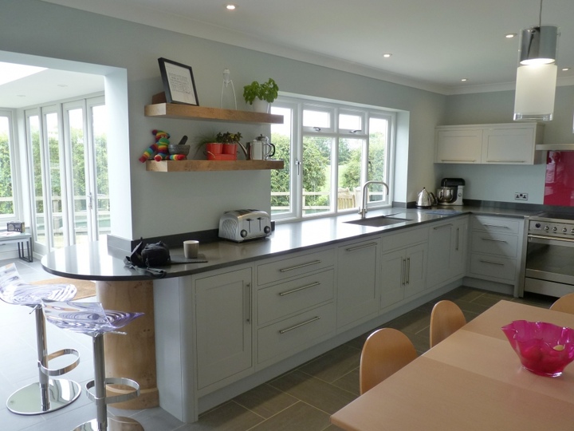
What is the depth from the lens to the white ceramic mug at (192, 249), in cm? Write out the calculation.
Edge pixels: (191, 240), (191, 258)
True size across the line of sight ≈ 11.3 cm
Size in the image = 258 − 240 = 18 px
Focal length ≈ 440 px
Depth = focal length × true size / size in the image = 440 × 11.3 / 18 = 276.2 cm
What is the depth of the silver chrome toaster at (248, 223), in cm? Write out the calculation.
Edge pixels: (218, 226), (271, 226)
True size across the line of sight ≈ 38.8 cm
Size in the image = 271 − 218 = 53 px
Depth = focal length × true size / size in the image = 440 × 38.8 / 53 = 322.1 cm
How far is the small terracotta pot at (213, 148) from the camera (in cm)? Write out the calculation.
Edge pixels: (206, 148), (222, 148)
True size across the line of sight ≈ 11.4 cm
Size in the image = 222 − 206 = 16 px
Depth = focal length × true size / size in the image = 440 × 11.4 / 16 = 313.5 cm
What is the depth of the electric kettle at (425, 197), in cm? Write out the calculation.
Edge pixels: (424, 187), (424, 208)
True size across the line of sight ≈ 25.9 cm
Size in the image = 208 − 187 = 21 px
Depth = focal length × true size / size in the image = 440 × 25.9 / 21 = 542.7 cm
